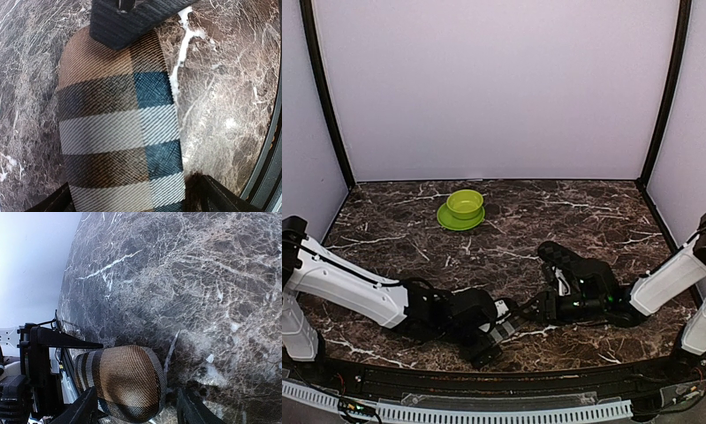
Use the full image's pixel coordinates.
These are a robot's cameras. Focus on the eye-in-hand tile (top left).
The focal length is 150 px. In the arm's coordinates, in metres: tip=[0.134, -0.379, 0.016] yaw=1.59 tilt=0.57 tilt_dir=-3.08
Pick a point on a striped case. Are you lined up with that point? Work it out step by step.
Striped case: pixel (119, 128)
Spot straight below the gripper: (140, 186)
Gap right in the image ≈ -0.007 m
Gap up in the image ≈ 0.040 m
Image right, in the arm's axes = (cos(yaw), sin(yaw)) = (cos(1.59), sin(1.59)) = (-0.019, 1.000)
Image up, in the arm's axes = (-sin(yaw), cos(yaw)) = (-1.000, -0.019)
Move = gap right * image right + gap up * image up = -0.007 * (-0.019, 1.000) + 0.040 * (-1.000, -0.019) = (-0.040, -0.008) m
Target = tip + move = (0.134, -0.379) + (-0.040, -0.008) = (0.094, -0.387) m
Distance to move = sqrt((-0.040)^2 + (-0.008)^2) = 0.041 m
Lined up (within 0.02 m)? 0.041 >= 0.02, so no
